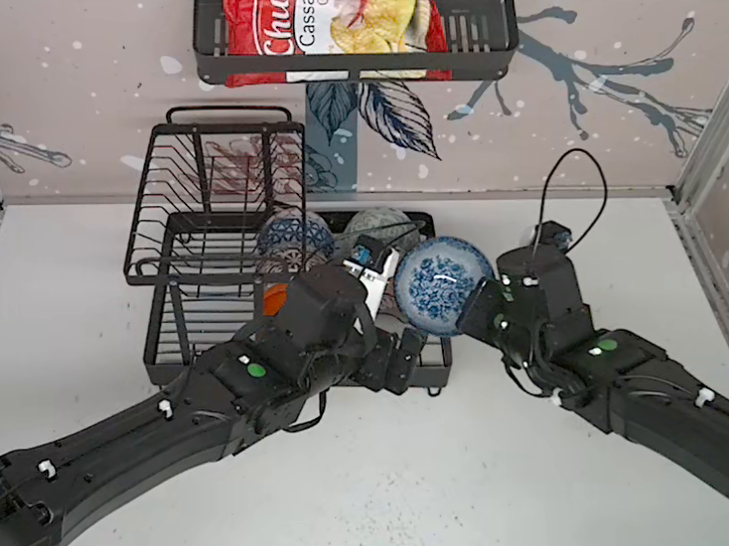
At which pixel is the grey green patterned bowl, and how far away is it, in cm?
(380, 222), 112.9 cm
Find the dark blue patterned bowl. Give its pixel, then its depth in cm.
(296, 236), 114.0 cm
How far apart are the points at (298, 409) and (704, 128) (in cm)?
93.4
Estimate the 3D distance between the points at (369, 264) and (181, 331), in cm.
29.7
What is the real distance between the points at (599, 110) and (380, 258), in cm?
66.1
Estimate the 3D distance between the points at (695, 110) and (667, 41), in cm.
15.5
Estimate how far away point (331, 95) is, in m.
1.16
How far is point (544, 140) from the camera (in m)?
1.23
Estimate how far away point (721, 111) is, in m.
1.16
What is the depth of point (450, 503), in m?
0.90
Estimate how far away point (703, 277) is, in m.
1.16
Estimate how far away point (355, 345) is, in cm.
71.1
